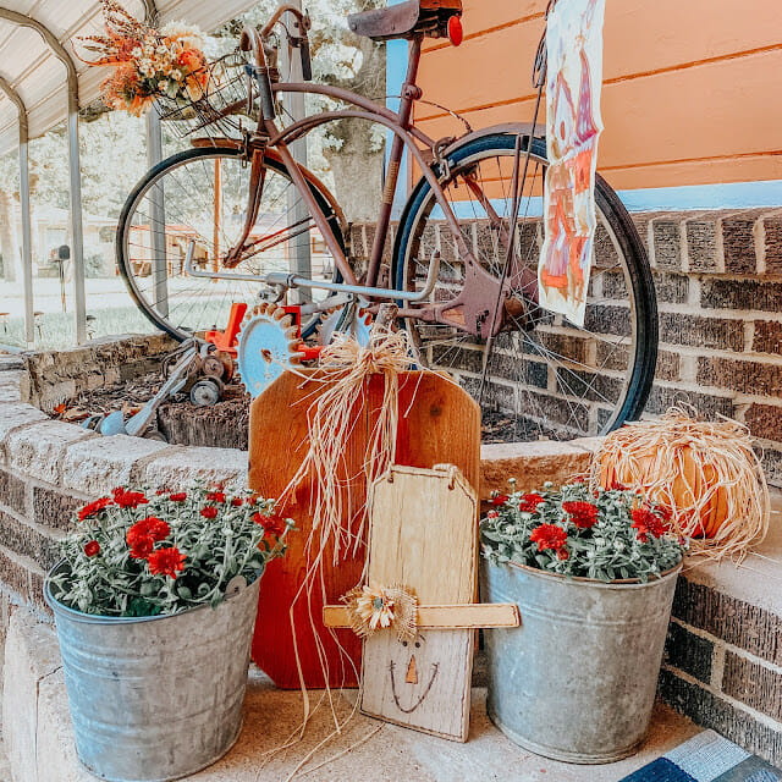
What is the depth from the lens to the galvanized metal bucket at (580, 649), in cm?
107.4
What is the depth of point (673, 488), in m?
1.300
